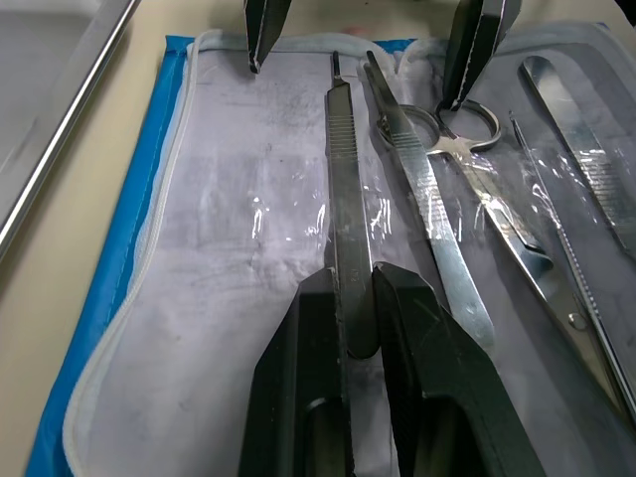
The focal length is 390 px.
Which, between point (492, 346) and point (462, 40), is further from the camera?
point (462, 40)

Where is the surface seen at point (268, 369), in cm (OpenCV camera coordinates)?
(-0.8, 2.2, 6.5)

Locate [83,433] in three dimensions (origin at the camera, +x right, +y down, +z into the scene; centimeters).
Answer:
(-5.0, 4.2, 8.3)

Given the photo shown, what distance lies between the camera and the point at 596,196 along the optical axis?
11.8 centimetres

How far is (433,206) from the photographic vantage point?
0.382 ft

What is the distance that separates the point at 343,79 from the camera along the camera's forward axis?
150 millimetres

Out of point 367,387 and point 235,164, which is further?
point 235,164

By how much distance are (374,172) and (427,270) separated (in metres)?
0.037

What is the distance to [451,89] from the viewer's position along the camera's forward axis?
0.446 feet

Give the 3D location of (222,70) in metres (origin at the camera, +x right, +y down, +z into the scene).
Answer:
(-0.037, -0.065, 0.151)

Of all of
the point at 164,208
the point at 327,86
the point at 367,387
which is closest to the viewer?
the point at 367,387

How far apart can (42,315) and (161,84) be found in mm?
90

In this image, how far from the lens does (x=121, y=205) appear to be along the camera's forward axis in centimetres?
11.8

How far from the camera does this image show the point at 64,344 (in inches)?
3.93

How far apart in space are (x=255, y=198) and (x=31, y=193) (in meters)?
0.060

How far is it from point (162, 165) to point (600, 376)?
13.2 cm

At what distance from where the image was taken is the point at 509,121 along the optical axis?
14.0cm

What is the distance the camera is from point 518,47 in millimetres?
162

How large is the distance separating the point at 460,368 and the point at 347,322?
3.5 cm

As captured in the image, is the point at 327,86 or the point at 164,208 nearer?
the point at 164,208

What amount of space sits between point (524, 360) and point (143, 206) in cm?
11.3

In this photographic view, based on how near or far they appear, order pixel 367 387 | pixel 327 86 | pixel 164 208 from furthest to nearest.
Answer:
pixel 327 86, pixel 164 208, pixel 367 387

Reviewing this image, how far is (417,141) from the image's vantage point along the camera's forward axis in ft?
0.431
